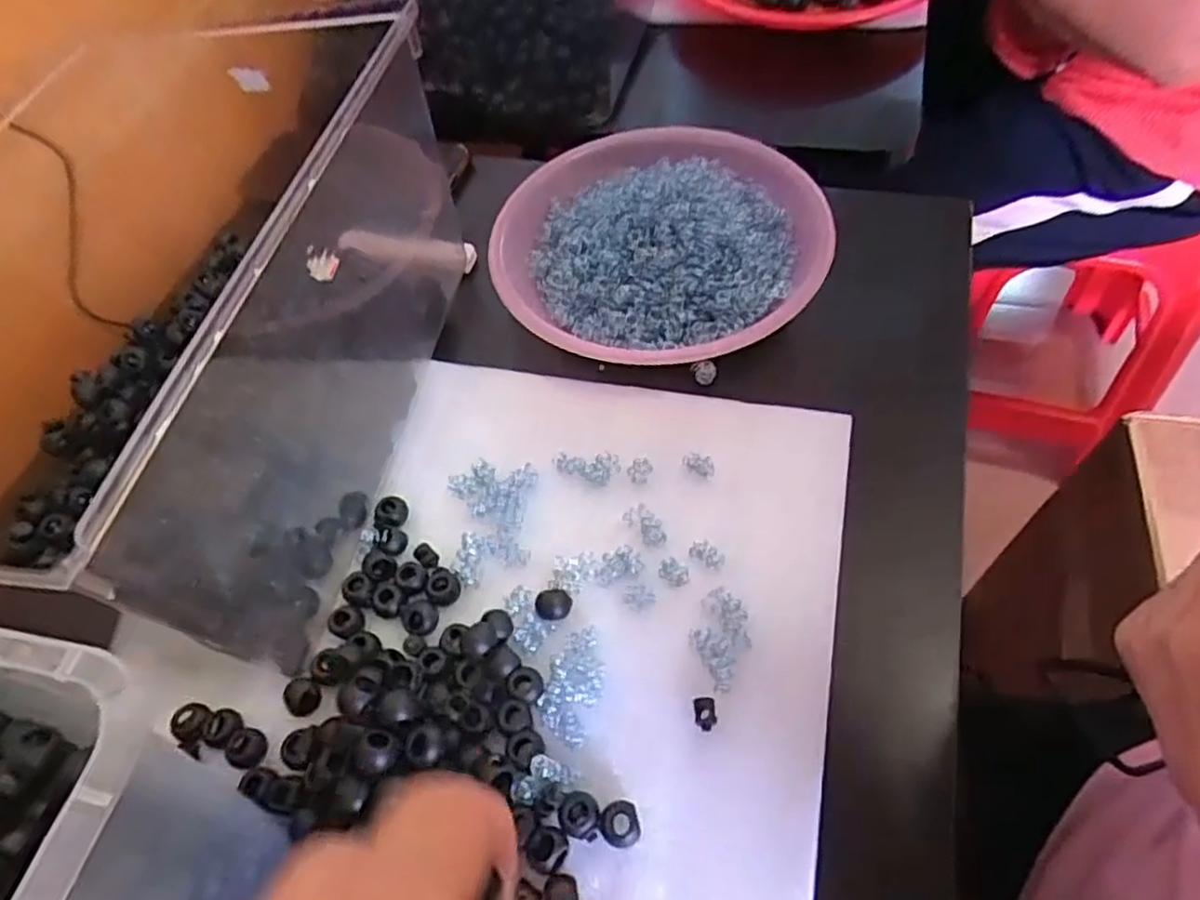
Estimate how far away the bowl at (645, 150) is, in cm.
41.2
